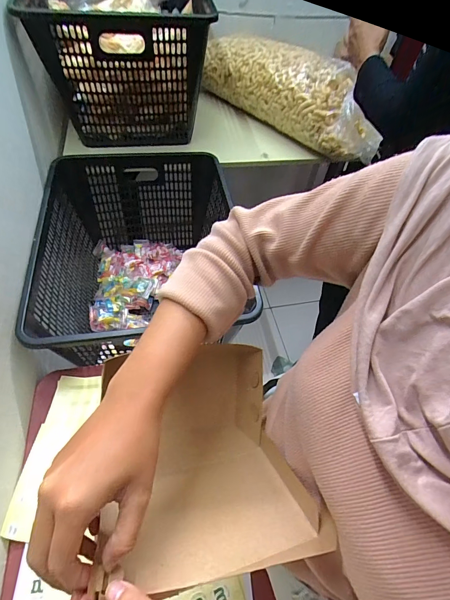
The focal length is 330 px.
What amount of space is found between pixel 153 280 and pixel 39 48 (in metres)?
0.594

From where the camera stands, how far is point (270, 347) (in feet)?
4.574

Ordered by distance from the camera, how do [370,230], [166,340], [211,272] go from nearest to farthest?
[370,230] → [166,340] → [211,272]

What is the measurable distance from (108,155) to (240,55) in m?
0.545

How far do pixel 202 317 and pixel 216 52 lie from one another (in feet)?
3.796

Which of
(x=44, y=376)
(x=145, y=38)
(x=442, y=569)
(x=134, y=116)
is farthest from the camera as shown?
(x=134, y=116)

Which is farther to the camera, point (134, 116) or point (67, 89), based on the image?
point (134, 116)

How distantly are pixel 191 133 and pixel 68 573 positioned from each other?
101.9 centimetres

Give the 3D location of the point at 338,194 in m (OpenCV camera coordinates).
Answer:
(0.089, -0.083, 0.257)

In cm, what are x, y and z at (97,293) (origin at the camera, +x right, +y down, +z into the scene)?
(-36.5, -1.9, 94.6)

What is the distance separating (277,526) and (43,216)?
0.760 metres

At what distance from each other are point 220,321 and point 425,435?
0.175m

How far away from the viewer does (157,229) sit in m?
1.080

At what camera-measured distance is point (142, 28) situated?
2.296ft

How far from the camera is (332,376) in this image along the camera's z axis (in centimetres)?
24.9

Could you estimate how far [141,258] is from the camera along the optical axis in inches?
40.52

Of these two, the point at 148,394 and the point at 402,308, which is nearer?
the point at 402,308

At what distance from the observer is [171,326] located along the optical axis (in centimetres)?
27.5

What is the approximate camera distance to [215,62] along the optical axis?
1.097 meters

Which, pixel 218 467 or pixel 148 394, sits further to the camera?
pixel 218 467

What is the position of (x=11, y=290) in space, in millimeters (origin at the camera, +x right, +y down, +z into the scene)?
(-360, -17, 555)

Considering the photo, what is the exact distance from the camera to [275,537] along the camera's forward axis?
28.5 cm

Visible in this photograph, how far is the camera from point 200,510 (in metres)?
0.306
